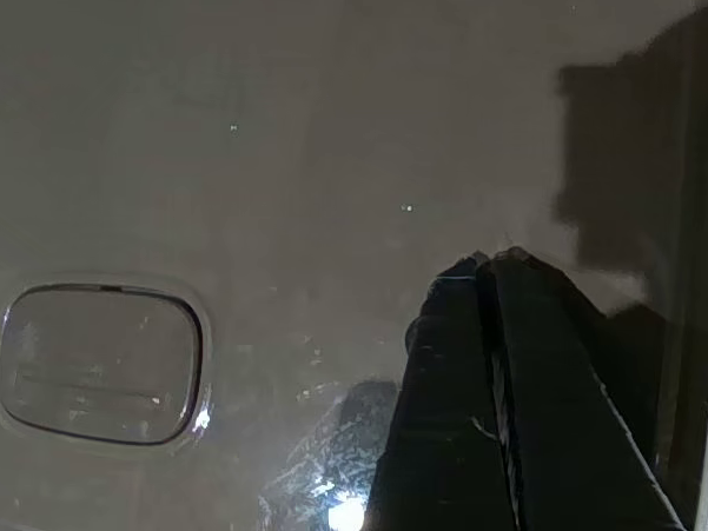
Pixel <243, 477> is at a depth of 16 cm.
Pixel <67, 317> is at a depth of 19 cm.
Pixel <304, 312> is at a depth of 15 cm.
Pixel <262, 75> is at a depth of 16 cm.
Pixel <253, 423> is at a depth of 16 cm.
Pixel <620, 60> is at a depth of 13 cm.
